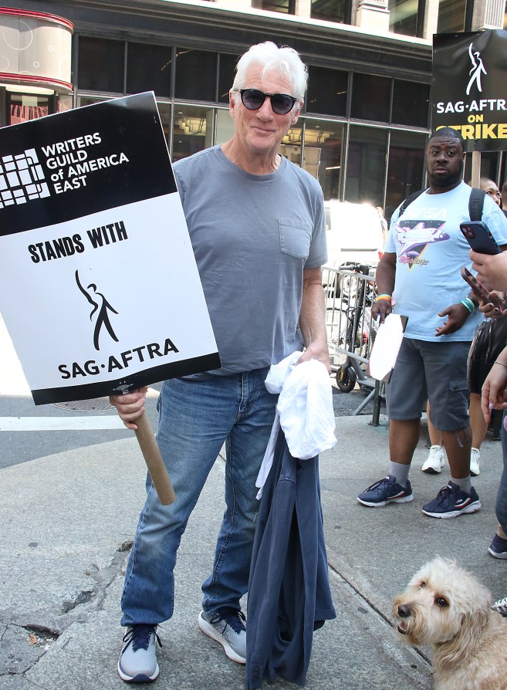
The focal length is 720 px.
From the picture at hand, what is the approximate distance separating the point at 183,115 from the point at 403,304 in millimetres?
15252

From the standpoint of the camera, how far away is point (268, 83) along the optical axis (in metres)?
2.49

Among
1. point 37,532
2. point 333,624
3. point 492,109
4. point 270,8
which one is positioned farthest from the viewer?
point 270,8

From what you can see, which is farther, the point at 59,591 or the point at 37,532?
the point at 37,532

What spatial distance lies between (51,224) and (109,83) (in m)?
16.9

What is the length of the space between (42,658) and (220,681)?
69 centimetres

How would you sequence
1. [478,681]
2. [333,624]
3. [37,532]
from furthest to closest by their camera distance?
[37,532] → [333,624] → [478,681]

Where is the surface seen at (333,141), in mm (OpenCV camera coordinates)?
(2281, -5778, 20344)

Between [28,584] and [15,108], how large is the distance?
1598 centimetres

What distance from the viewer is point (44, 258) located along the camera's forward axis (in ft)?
7.05

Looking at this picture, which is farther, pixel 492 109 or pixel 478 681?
pixel 492 109

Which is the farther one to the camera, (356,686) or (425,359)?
(425,359)

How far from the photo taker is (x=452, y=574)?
241 cm

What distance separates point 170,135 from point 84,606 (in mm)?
16214

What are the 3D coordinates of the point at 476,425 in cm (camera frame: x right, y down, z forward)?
(163, 59, 522)

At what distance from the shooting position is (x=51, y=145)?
2.08m

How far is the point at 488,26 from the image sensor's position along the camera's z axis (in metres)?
21.1

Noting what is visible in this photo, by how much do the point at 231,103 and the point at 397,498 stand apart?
9.09 feet

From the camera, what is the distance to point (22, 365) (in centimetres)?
228

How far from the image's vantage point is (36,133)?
2059 mm

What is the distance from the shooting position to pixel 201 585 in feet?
10.6

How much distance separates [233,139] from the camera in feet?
8.63

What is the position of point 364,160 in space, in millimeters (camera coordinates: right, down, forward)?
(3234, -5377, 20829)
